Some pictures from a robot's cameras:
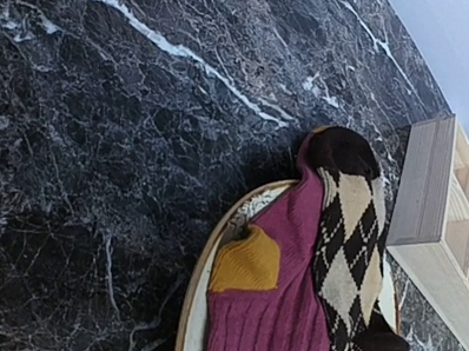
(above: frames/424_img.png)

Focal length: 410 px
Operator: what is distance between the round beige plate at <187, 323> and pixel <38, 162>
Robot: About 95 mm.
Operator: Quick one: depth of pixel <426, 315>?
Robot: About 372 mm.
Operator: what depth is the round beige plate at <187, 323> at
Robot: About 167 mm.
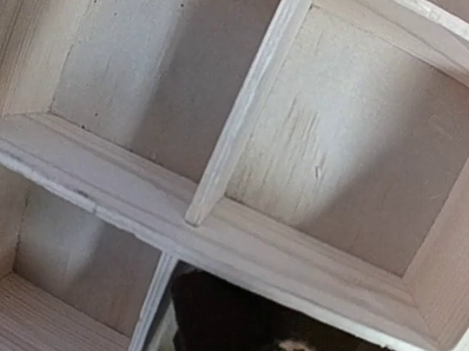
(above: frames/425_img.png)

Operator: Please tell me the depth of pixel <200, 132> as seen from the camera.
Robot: About 136 mm.
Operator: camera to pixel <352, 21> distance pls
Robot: About 117 mm.
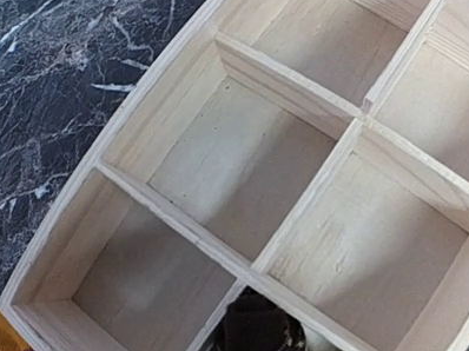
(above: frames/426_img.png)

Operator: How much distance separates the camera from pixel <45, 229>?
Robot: About 151 mm.
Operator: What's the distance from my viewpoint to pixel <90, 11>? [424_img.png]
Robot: About 190 mm.
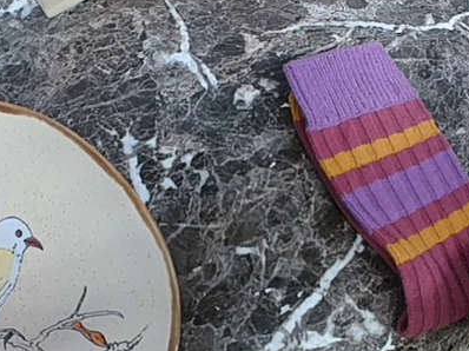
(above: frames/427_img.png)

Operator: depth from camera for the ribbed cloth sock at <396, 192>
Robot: About 193 mm.
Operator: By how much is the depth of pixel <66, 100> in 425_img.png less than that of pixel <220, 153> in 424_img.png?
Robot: 89 mm.
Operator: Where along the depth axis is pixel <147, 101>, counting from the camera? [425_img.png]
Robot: About 137 mm.
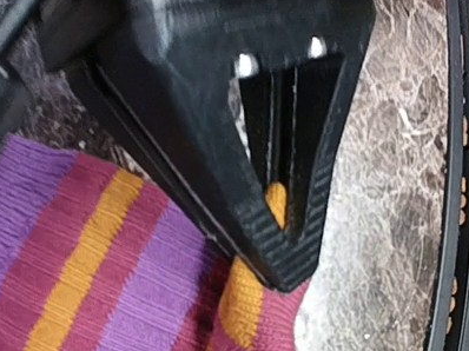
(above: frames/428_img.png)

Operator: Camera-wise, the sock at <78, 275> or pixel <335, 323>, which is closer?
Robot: The sock at <78, 275>.
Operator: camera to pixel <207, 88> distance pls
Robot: About 69 mm.
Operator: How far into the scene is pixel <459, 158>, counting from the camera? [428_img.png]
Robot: About 176 mm.
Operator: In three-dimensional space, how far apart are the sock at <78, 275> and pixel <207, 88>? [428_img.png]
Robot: About 78 mm.
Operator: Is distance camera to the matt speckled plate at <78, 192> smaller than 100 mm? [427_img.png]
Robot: No.
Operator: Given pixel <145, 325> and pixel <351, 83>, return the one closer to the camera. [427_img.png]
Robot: Pixel <145, 325>.
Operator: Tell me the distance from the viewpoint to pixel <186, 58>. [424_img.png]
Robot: About 227 mm.
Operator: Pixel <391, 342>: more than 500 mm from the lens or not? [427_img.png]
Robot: No.
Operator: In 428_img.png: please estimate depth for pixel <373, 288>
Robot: About 144 mm.
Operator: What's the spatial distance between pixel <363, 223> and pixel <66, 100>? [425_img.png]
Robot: About 116 mm.
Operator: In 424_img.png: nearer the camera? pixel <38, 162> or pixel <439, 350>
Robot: Pixel <38, 162>.
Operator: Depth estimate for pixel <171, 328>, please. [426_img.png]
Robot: About 188 mm.
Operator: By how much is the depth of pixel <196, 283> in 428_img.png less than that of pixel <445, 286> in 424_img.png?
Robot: 217 mm.
